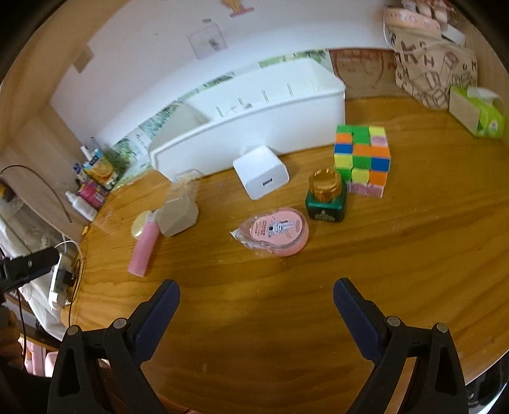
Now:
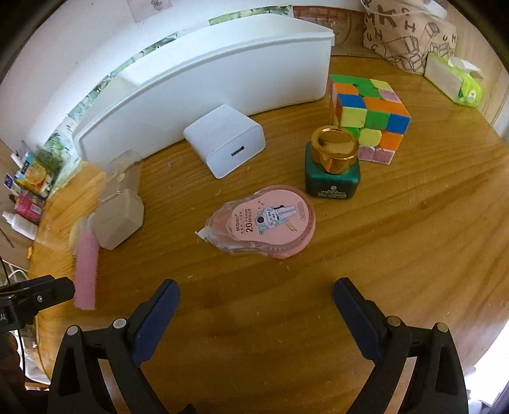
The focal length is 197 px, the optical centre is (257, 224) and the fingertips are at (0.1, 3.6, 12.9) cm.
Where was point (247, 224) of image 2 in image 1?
[262, 230]
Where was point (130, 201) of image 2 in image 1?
[189, 206]
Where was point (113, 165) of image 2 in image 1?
[179, 178]
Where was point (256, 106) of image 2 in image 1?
[289, 148]
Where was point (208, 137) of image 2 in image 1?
[248, 169]
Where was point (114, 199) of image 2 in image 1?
[176, 202]
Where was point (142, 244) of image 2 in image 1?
[192, 236]
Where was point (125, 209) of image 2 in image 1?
[184, 211]
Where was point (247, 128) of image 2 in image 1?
[274, 166]
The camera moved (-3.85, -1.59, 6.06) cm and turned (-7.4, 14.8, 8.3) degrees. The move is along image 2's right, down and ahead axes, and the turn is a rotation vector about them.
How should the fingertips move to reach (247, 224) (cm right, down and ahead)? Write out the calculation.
Match in image 1: (262, 230)
Lens distortion: small
Without the rotation = (262, 230) rotated by (7.4, -14.8, -8.3) degrees = (209, 207)
Parallax in x = 209 − 247 = -38 px
Pixels from centre = 209 − 257 = -48 px
Depth = (focal length × move right − pixels from centre × move ahead) ÷ parallax = (197 × (-3.85) − (-48) × 6.06) ÷ (-38) = (-758.45 − (-290.88)) ÷ (-38) = -467.57 ÷ (-38) = 12.3 cm
Right of the camera = (x − centre x) × depth ÷ focal length = (247 − 257) × 12.3 ÷ 197 = -0.6 cm
Down from the camera = (y − centre y) × depth ÷ focal length = (224 − 224) × 12.3 ÷ 197 = 0.0 cm
Offset = (right, down, depth) − fingertips = (-0.6, 0.0, 12.3) − (0.1, 3.6, 12.9) = (-0.7, -3.6, -0.6) cm
Between the fingers? no
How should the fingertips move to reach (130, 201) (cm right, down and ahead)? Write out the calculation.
Match in image 1: (189, 206)
Lens distortion: too large to triangulate
Depth by eye ≈ 15.0 cm
Right of the camera ≈ -11.5 cm
Down from the camera ≈ -2.1 cm
Offset = (right, down, depth) − fingertips = (-11.5, -2.1, 15.0) − (0.1, 3.6, 12.9) = (-11.6, -5.7, 2.1) cm
Between the fingers? no
